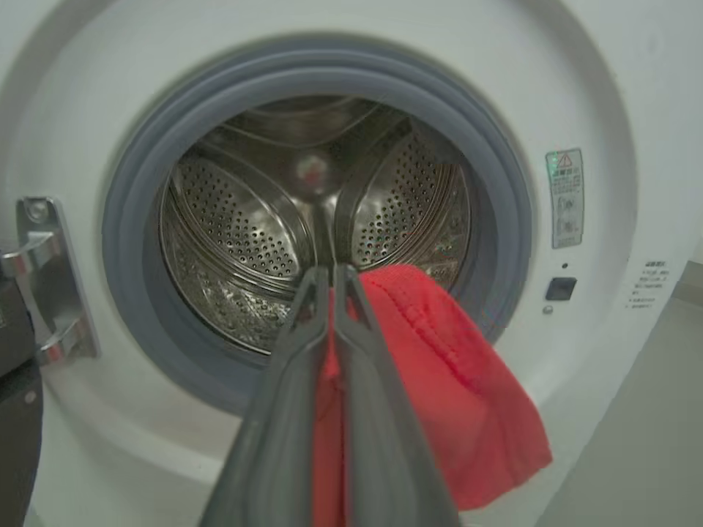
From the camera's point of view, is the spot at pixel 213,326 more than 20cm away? Yes
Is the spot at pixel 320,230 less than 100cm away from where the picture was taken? Yes
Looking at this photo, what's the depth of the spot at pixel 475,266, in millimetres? 356mm
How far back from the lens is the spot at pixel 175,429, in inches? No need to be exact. 14in
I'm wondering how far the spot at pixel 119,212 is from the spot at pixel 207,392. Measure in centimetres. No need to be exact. 19cm
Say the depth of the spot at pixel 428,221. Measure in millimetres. 719mm
